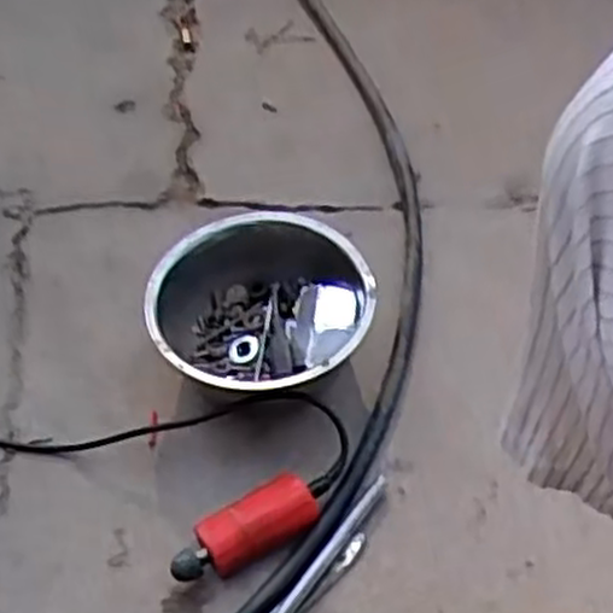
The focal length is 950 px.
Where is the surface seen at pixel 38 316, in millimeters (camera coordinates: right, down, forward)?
(-246, 9, 868)

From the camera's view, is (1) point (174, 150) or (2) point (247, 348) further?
(1) point (174, 150)

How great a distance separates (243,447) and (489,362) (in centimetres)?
23.1

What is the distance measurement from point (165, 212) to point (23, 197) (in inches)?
5.69

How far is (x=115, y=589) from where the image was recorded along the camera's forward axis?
69.7cm

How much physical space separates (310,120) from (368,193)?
0.13 metres

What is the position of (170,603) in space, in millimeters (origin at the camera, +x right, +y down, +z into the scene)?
(-100, 219, 688)

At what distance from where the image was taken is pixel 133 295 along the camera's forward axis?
866 millimetres

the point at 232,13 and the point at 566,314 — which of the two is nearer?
the point at 566,314

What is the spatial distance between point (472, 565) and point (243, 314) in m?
0.29

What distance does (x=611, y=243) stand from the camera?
0.34 meters

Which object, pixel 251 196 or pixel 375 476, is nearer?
pixel 375 476

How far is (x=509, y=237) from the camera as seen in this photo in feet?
2.99

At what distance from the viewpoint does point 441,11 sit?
1.21 m

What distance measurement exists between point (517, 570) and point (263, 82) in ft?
1.98

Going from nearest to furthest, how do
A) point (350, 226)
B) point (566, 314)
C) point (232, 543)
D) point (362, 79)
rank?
1. point (566, 314)
2. point (232, 543)
3. point (350, 226)
4. point (362, 79)

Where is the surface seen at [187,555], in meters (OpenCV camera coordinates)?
(-0.087, 0.181, 0.680)

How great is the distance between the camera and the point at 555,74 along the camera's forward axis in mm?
1222

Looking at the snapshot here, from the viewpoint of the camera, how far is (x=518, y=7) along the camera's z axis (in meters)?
1.25

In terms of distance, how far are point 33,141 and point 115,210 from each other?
0.371 feet

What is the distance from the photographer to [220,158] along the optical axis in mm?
961

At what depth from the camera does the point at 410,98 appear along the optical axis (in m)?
1.14

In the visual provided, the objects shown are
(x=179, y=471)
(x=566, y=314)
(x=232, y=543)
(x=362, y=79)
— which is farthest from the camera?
(x=362, y=79)
